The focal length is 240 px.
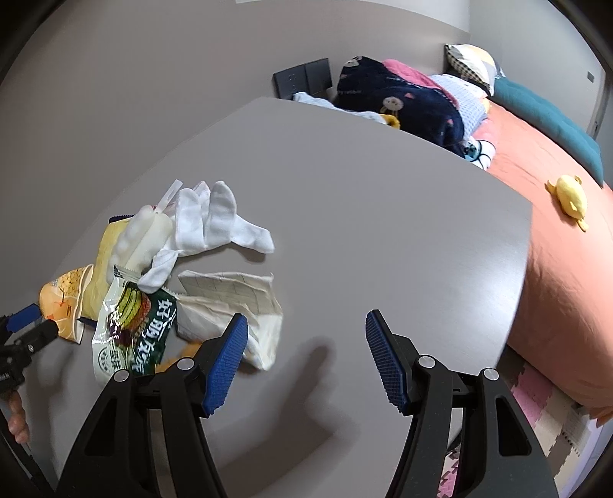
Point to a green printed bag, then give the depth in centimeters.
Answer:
(134,330), 13.4 centimeters

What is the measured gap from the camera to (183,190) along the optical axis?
0.181 metres

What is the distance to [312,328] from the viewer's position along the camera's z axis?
15.2cm

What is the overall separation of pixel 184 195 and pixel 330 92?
1.684 feet

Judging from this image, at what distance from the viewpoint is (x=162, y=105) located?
0.865ft

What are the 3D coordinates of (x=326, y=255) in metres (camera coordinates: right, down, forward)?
(0.015, -0.002, 0.179)

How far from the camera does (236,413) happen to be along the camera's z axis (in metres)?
0.125

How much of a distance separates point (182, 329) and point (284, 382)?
82mm

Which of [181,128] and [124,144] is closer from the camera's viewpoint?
[124,144]

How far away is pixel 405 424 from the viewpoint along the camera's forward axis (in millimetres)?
109

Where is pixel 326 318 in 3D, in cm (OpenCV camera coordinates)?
(1.3, 4.1, 15.4)

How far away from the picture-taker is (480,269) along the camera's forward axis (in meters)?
0.154

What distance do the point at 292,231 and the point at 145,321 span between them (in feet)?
0.454

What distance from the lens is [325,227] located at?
7.60 inches

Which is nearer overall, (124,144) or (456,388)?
(456,388)

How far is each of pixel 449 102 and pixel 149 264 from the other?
0.582 m

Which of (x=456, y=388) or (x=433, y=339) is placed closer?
(x=456, y=388)

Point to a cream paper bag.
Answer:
(241, 303)

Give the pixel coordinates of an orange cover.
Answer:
(556, 276)

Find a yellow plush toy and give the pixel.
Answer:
[571,197]

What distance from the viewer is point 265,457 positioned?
10.8 cm

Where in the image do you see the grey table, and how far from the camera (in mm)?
(364, 238), 183 mm
